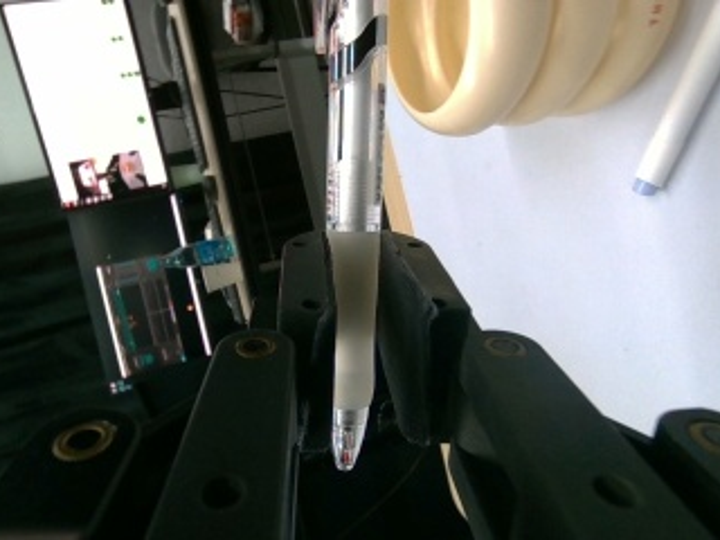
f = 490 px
Prompt: How far apart are the cup near (520, 57) and the pen near (352, 169) in real space, point to point (feet)? Answer in a sentence.
Response: Measured in 3D, the distance from the cup near (520, 57) to the pen near (352, 169) is 0.4 ft.

Prompt: In terms of depth, which comes first from the camera: the point at (309, 136) or the cup near (520, 57)? Answer in a sentence.
Response: Between the point at (309, 136) and the cup near (520, 57), the one more in the foreground is the cup near (520, 57).

Prompt: What distance separates the pen near (352, 169) from the camera (feet)? Answer in a sentence.
Response: Looking through the camera, the pen near (352, 169) is about 0.3 ft away.

Prompt: Say the depth of the point at (160, 210). (in feet) Answer in a sentence.
Response: The camera is separated from the point at (160, 210) by 4.7 ft.

